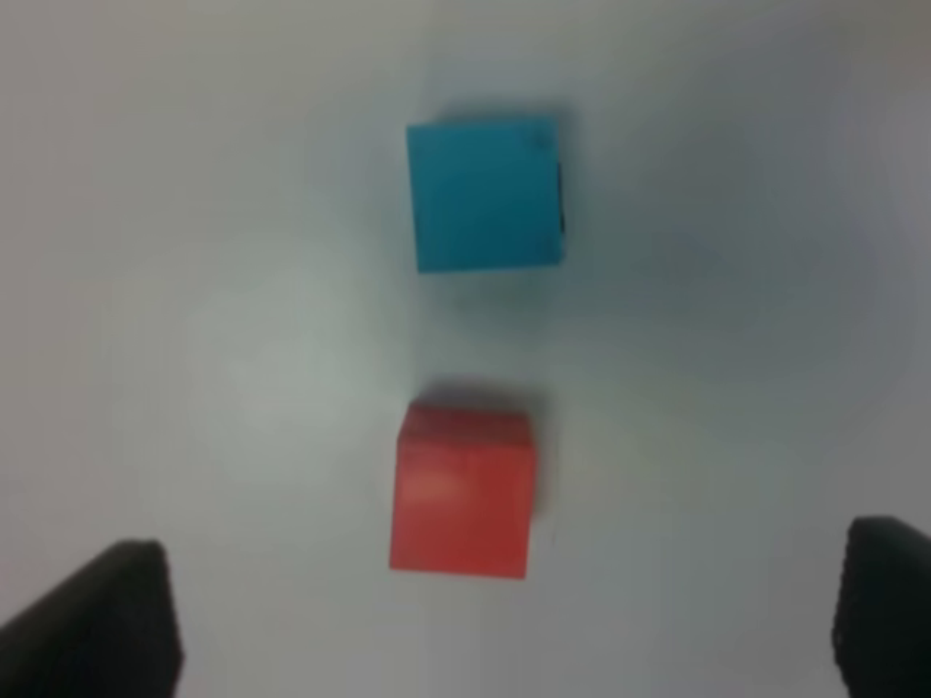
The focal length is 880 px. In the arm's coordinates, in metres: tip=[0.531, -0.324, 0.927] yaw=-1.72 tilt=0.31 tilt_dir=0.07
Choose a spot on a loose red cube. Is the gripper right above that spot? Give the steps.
Loose red cube: at (461, 492)
Going straight down, the gripper lands at: (492, 393)
Gap right in the picture ≈ -0.009 m
Gap up in the picture ≈ -0.024 m
Picture right, in the arm's axes = (cos(yaw), sin(yaw)) = (cos(-1.72), sin(-1.72)) = (-0.149, -0.989)
Picture up, in the arm's axes = (-sin(yaw), cos(yaw)) = (0.989, -0.149)
Move = gap right * picture right + gap up * picture up = -0.009 * (-0.149, -0.989) + (-0.024) * (0.989, -0.149) = (-0.022, 0.012) m
New position = tip + move = (0.531, -0.324) + (-0.022, 0.012) = (0.509, -0.312) m
Length of the move = sqrt((-0.022)^2 + 0.012^2) = 0.025 m
Lined up (within 0.02 m)? 0.025 >= 0.02, so no
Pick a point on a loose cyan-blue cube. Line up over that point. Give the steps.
Loose cyan-blue cube: at (486, 194)
Going straight down, the gripper lands at: (492, 393)
Gap right in the picture ≈ -0.003 m
Gap up in the picture ≈ 0.060 m
Picture right, in the arm's axes = (cos(yaw), sin(yaw)) = (cos(-1.72), sin(-1.72)) = (-0.149, -0.989)
Picture up, in the arm's axes = (-sin(yaw), cos(yaw)) = (0.989, -0.149)
Move = gap right * picture right + gap up * picture up = -0.003 * (-0.149, -0.989) + 0.060 * (0.989, -0.149) = (0.060, -0.006) m
New position = tip + move = (0.531, -0.324) + (0.060, -0.006) = (0.591, -0.330) m
Length of the move = sqrt(0.060^2 + (-0.006)^2) = 0.060 m
Lined up already (within 0.02 m)? 0.060 >= 0.02, so no
